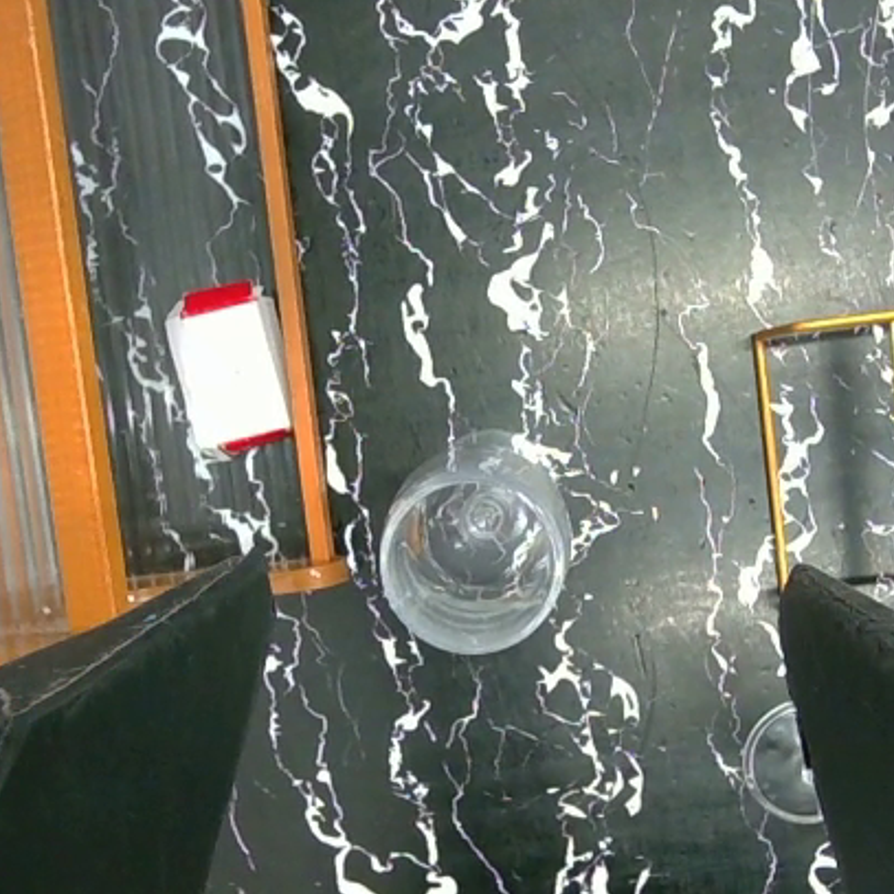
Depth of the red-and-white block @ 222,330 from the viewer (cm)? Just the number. 42.2
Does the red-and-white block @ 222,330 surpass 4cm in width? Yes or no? Yes
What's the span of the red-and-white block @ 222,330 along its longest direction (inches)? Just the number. 3.2
